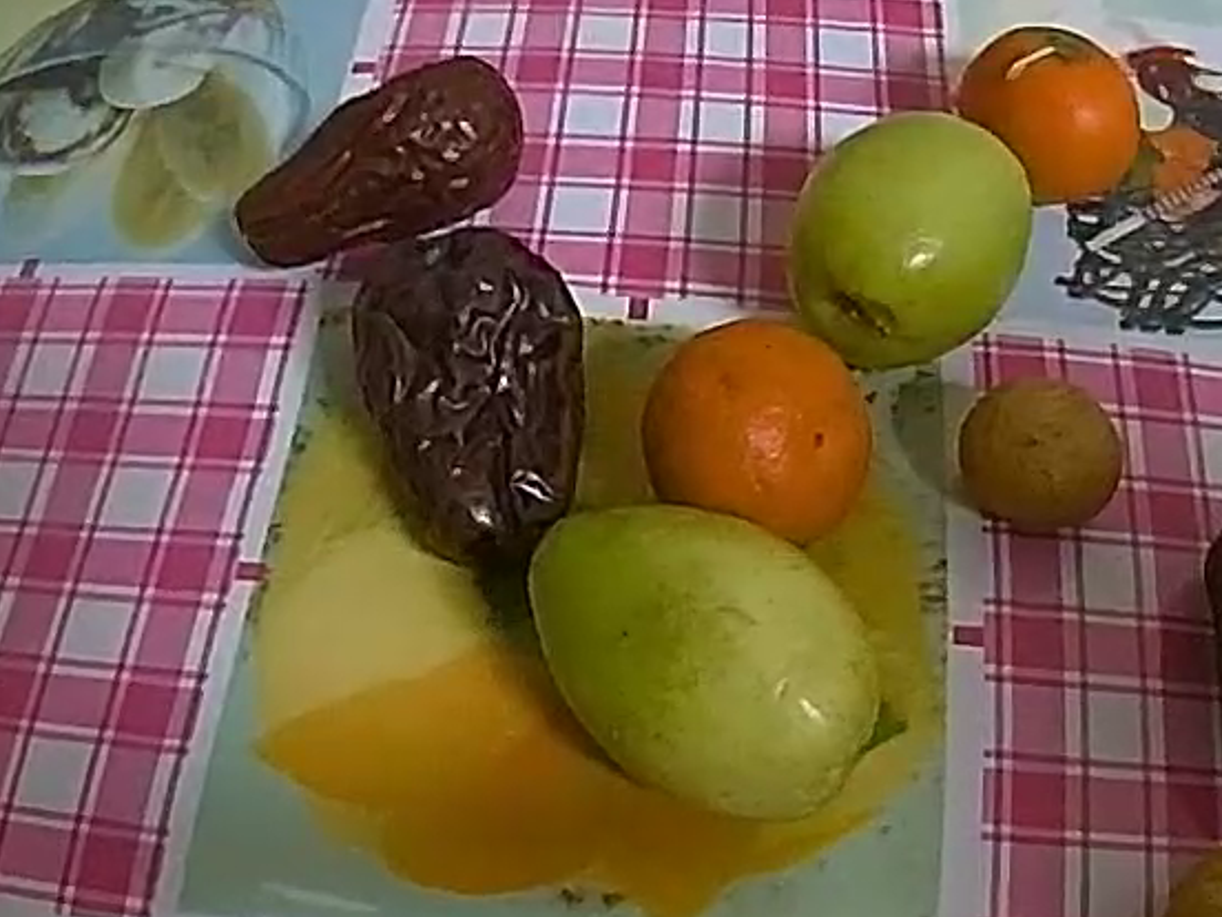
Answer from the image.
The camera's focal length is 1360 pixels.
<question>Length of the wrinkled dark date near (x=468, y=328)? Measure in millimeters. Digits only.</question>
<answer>53</answer>
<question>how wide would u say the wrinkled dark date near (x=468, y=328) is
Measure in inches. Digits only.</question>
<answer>1.4</answer>
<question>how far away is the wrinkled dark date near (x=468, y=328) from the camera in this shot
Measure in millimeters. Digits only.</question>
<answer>204</answer>
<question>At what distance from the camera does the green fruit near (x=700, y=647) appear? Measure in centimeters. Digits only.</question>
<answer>17.2</answer>
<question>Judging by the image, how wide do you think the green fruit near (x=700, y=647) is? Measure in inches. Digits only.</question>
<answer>1.4</answer>
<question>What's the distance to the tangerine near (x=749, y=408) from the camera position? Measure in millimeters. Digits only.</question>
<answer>191</answer>
